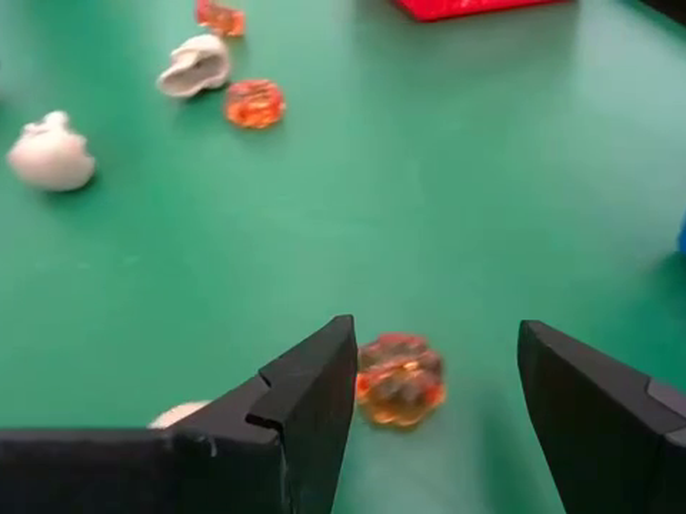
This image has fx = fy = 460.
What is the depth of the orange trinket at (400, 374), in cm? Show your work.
Actual span ≈ 2.4 cm
Edges: (400, 333), (400, 427)
Span in the image = 427 - 333 = 94 px
Depth = focal length · actual span / span in the image = 460 · 2.4 / 94 = 11.7 cm
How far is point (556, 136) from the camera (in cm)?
20.2
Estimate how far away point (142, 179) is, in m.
0.171
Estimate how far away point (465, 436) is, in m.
0.112
